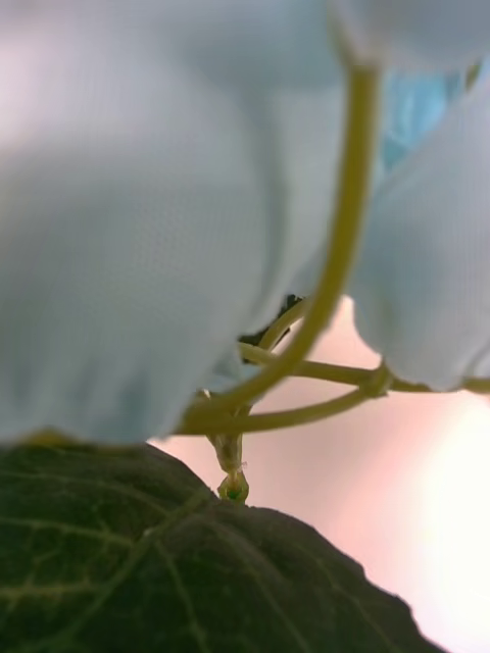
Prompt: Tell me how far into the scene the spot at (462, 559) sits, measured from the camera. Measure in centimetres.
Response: 31.6 cm

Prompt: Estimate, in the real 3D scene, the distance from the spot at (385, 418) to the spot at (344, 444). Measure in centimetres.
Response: 3.9 cm

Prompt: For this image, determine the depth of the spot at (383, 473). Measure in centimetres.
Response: 30.4 cm

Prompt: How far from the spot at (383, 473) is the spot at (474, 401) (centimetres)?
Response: 10.0 cm

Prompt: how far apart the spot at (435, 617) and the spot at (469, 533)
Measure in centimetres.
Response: 6.9 cm

